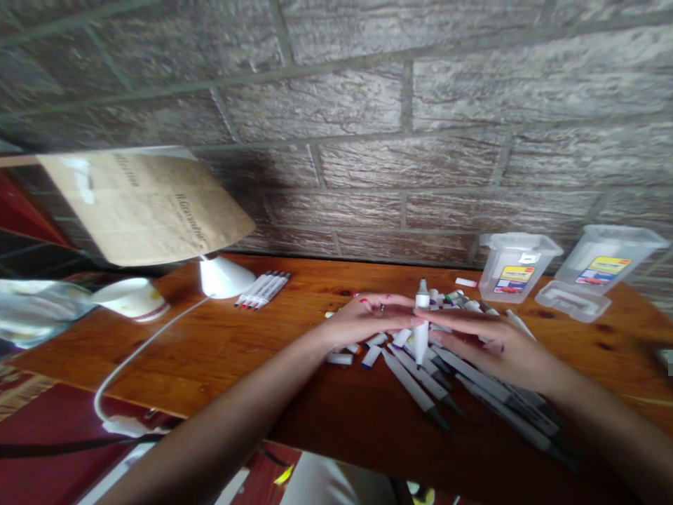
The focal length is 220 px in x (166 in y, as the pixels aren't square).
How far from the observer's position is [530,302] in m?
0.338

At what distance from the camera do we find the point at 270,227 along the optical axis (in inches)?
23.06

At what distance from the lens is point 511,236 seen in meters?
0.319

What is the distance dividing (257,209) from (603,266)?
2.193 feet

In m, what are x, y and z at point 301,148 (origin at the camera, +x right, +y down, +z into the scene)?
(-0.057, -0.243, 0.410)

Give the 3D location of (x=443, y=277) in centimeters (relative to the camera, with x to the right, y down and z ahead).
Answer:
(22.3, 6.8, 43.7)

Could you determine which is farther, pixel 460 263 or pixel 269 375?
pixel 460 263

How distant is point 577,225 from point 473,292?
0.230 metres

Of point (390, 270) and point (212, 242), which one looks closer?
point (212, 242)

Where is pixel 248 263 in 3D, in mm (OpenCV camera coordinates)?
(-210, 35, 592)

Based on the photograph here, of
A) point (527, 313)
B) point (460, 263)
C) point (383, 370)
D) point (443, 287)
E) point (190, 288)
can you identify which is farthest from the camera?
point (190, 288)

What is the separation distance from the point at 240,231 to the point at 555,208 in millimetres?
516

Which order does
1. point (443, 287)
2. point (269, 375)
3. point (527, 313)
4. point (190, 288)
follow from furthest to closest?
1. point (190, 288)
2. point (443, 287)
3. point (527, 313)
4. point (269, 375)

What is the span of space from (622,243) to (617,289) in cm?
15.7

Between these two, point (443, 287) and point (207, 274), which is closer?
point (443, 287)

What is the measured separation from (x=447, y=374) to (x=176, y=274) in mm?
649

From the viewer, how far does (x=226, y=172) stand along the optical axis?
0.508 metres

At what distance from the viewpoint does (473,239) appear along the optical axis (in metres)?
0.410

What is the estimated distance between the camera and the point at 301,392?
258 mm

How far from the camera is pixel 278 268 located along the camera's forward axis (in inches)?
21.84

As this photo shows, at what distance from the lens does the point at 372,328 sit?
0.249 m

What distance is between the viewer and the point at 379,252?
519mm

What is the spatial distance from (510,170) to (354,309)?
35.9 cm
